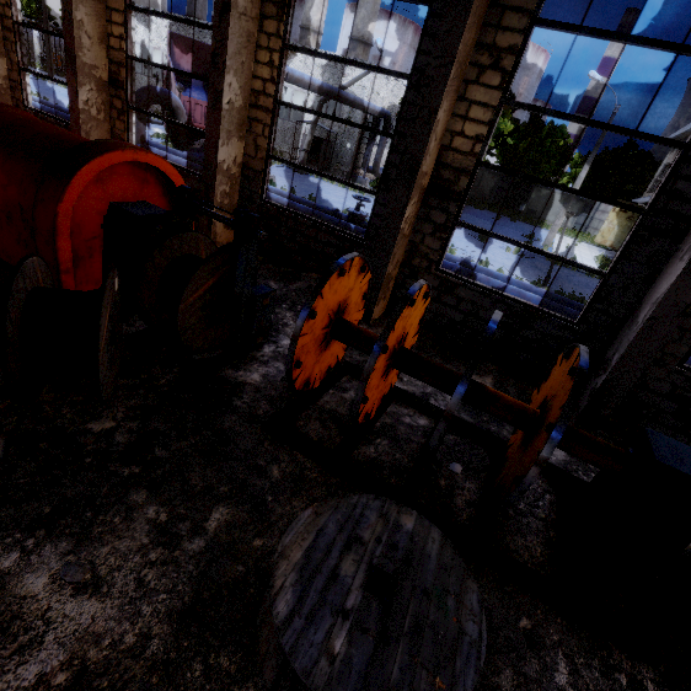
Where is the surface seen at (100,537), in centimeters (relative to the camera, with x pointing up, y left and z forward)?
(-163, 208, 330)

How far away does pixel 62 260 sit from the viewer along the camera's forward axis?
220 inches

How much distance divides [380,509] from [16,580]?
281 centimetres

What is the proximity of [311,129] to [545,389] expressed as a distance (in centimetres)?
2707

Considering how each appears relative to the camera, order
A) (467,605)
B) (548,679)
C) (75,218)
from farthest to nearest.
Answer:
(75,218) > (548,679) > (467,605)

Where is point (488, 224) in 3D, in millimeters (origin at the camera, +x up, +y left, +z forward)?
(9470, -11241, 31049)

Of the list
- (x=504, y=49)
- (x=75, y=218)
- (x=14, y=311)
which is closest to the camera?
(x=14, y=311)

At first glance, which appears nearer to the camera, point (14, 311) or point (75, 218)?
point (14, 311)

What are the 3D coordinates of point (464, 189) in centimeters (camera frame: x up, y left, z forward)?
(287, -220, 734)

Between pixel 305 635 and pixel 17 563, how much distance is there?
2341 mm

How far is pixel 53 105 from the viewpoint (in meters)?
17.6

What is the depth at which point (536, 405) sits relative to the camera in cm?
481

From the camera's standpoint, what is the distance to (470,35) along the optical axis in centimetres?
619

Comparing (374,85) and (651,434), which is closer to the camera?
(651,434)

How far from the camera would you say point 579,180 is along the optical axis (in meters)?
26.5

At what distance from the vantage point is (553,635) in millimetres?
3644

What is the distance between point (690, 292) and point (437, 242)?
159 inches

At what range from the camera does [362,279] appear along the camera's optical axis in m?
5.39

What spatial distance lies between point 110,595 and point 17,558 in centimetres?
79

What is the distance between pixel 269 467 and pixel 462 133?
21.3 ft

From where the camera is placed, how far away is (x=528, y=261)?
21.8 m

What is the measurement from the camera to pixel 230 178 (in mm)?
9156

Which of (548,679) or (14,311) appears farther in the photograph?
(14,311)
